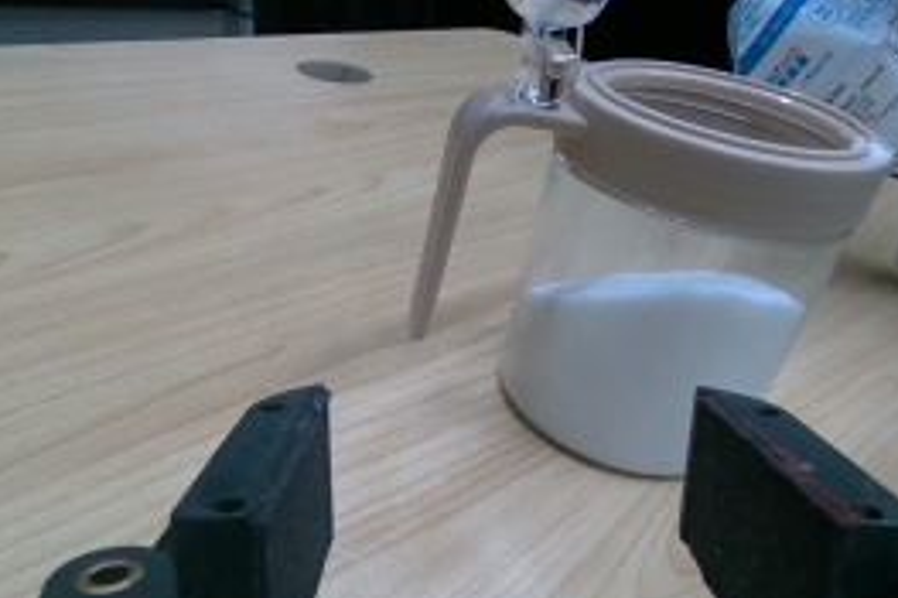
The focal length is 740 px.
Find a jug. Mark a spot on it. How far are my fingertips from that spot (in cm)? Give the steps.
Where the fingertips would meet: pixel (505, 446), depth ≈ 11.2 cm
Jug: pixel (715, 172), depth ≈ 15.5 cm
Ahead = object depth - fingertip depth = 15.5 - 11.2 = 4.3 cm
Right of the fingertips ≈ 4.9 cm
Down from the fingertips ≈ -5.5 cm
Straight-line distance = √(ahead² + right² + down²) = √(4.3² + 4.9² + (-5.5)²) = 8.5 cm
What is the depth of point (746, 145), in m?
0.153
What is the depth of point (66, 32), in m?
1.428
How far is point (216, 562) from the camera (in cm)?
7.1
